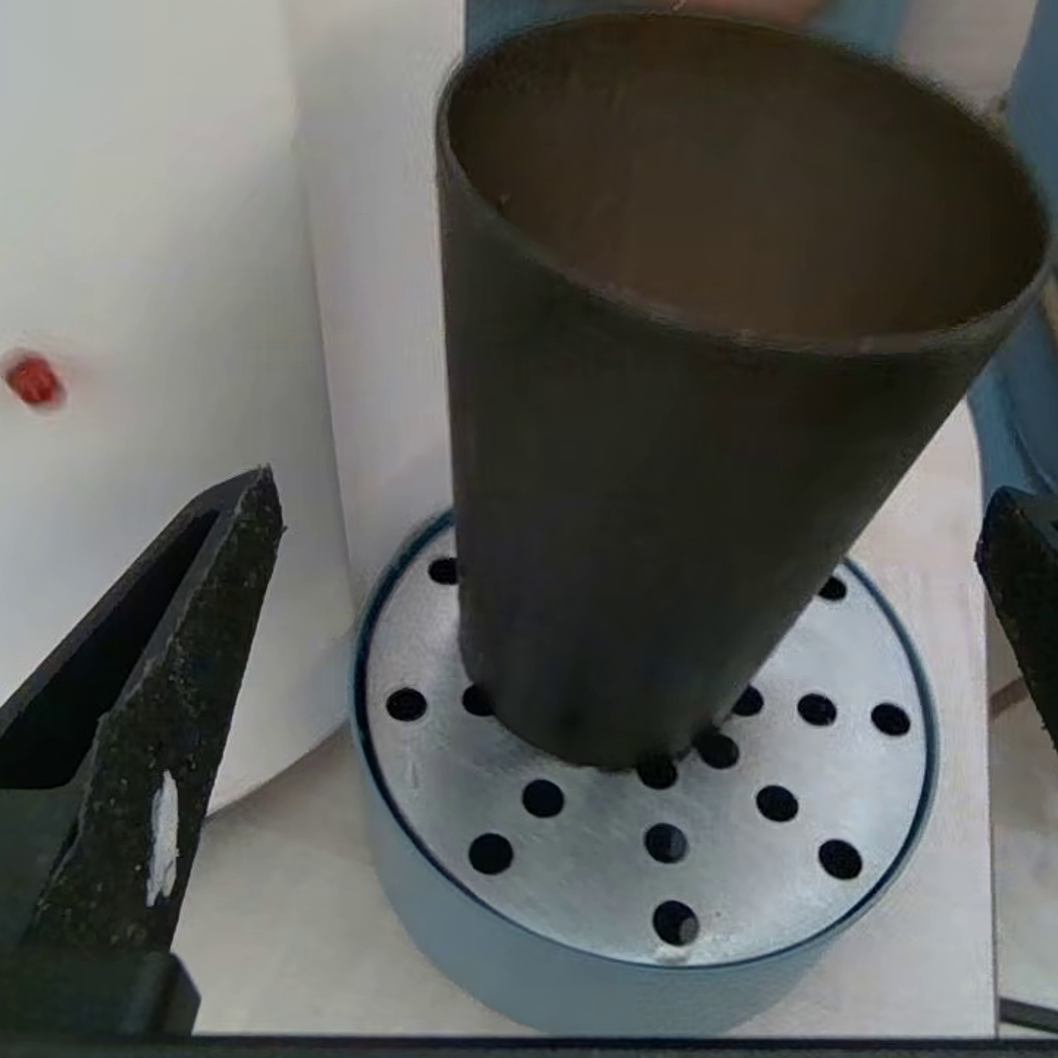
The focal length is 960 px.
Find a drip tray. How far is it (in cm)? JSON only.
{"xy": [632, 942], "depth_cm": 16.5}
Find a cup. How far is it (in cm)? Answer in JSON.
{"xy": [691, 384], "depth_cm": 10.3}
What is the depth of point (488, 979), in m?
0.19
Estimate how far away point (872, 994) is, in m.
0.20
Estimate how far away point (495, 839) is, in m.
0.18
